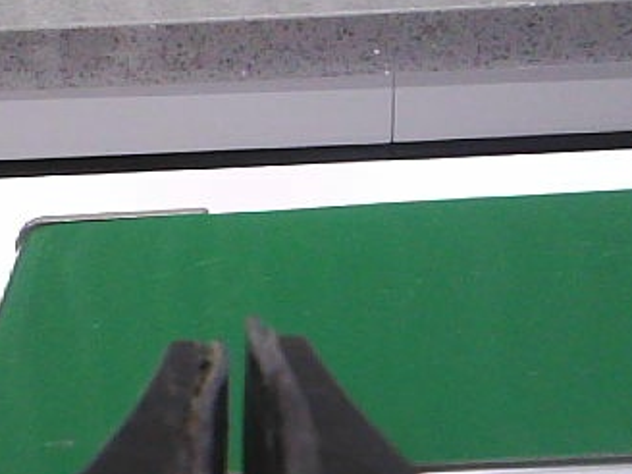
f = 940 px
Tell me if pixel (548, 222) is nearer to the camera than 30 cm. no
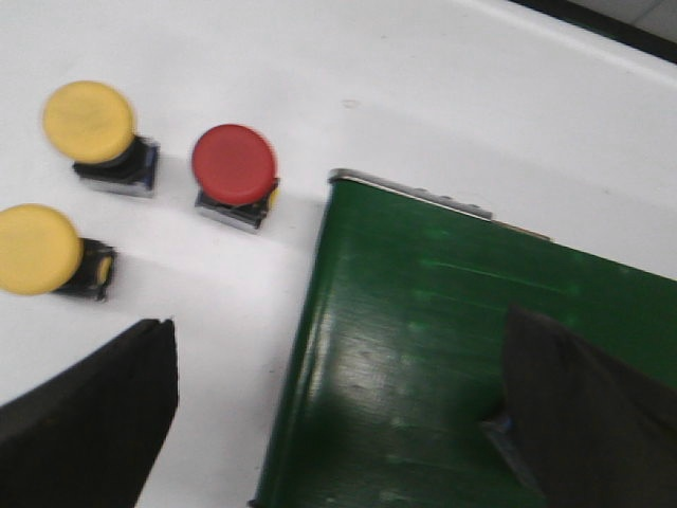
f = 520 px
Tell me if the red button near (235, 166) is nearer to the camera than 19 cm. no
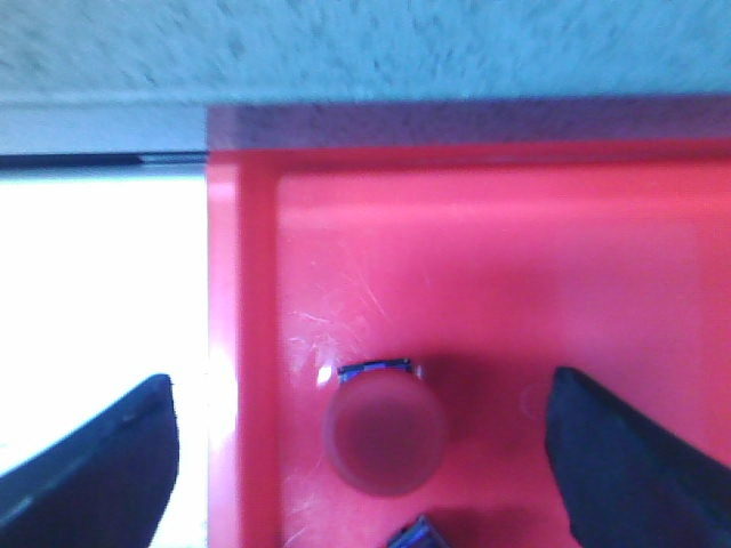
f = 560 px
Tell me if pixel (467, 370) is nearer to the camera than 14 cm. no
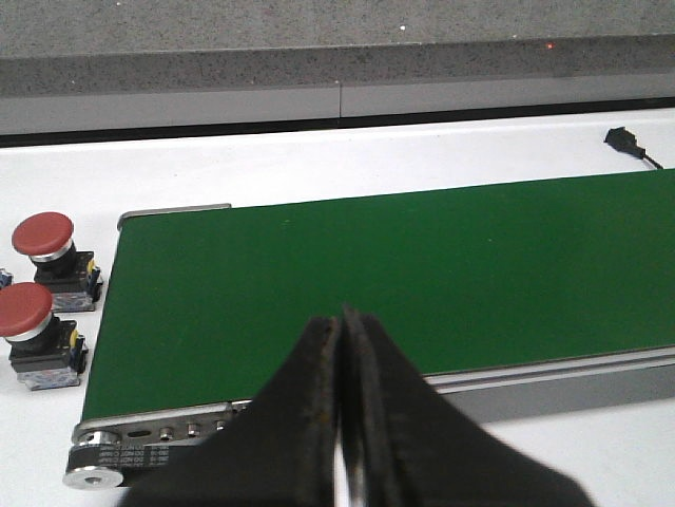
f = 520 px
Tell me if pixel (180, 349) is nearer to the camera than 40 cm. yes
